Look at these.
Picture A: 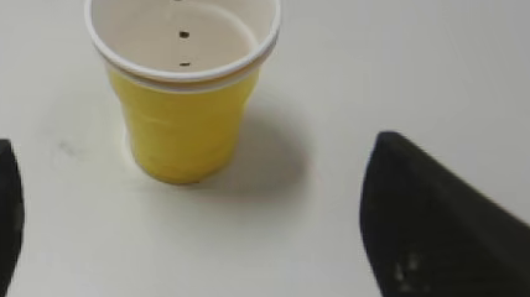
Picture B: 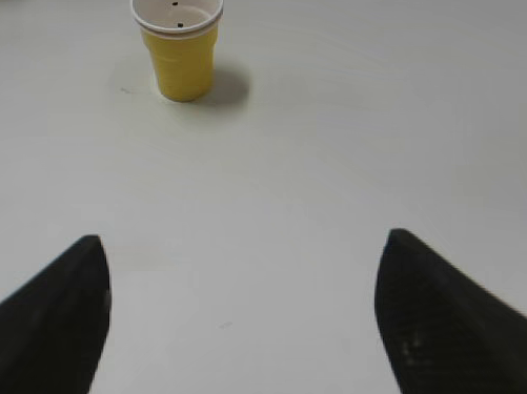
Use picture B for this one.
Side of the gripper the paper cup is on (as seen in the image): left
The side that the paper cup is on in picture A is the left.
